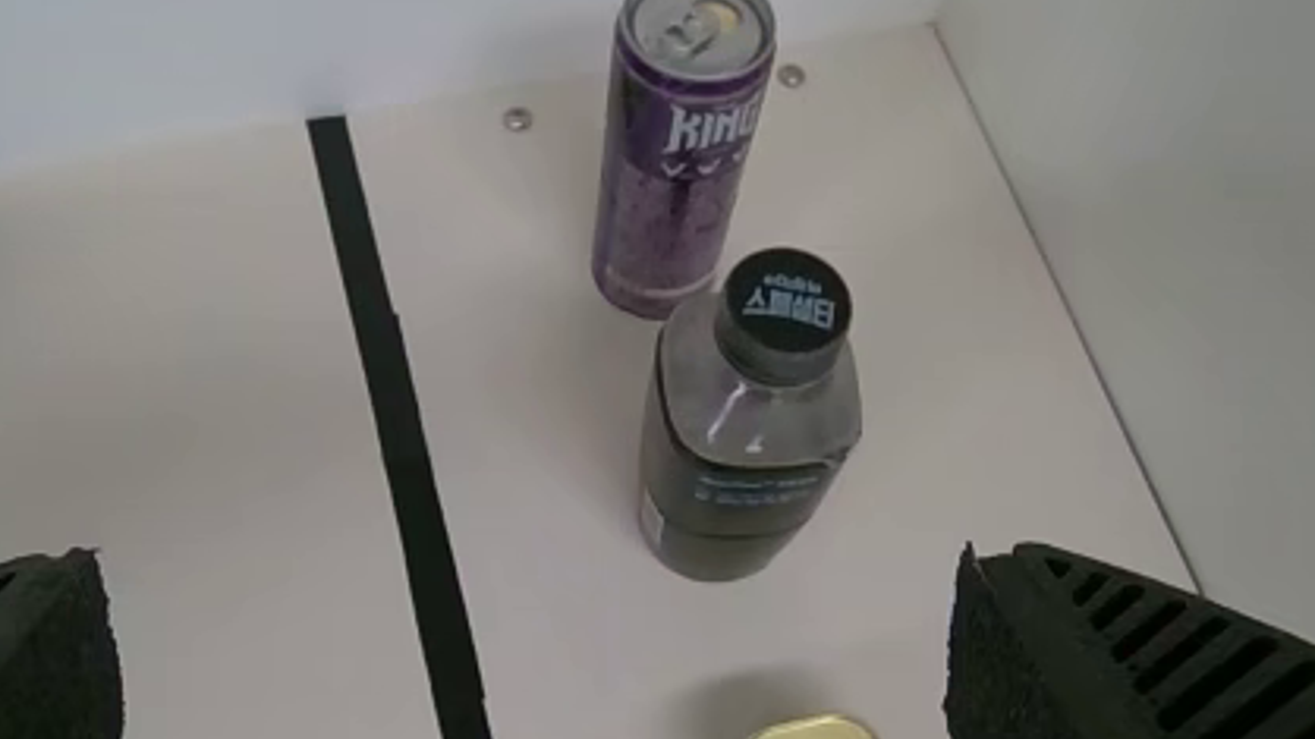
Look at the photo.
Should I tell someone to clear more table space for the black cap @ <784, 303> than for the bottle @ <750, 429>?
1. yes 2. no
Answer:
2. no
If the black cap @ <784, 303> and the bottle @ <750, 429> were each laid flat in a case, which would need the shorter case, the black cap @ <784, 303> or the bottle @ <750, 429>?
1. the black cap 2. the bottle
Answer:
1. the black cap
